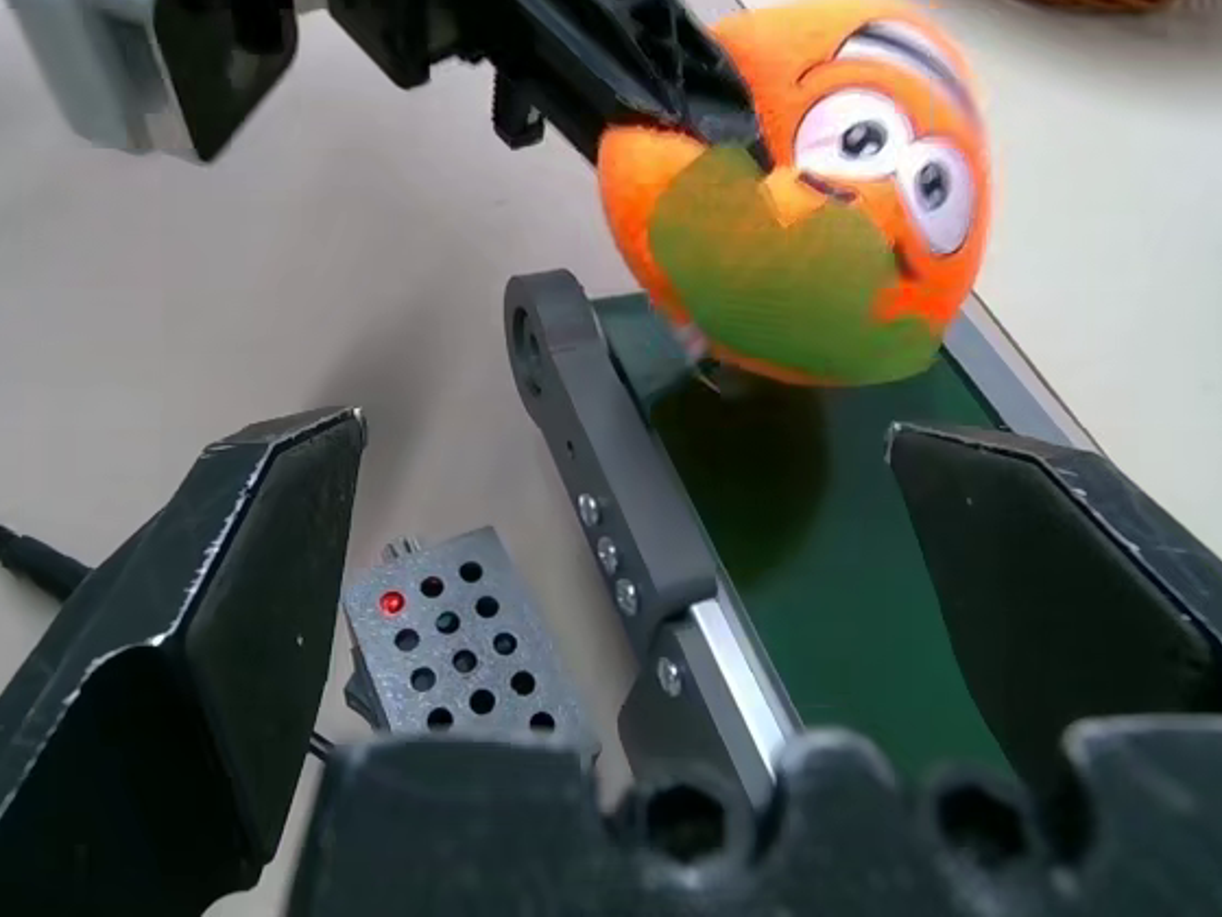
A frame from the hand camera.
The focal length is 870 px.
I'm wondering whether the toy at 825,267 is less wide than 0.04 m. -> No
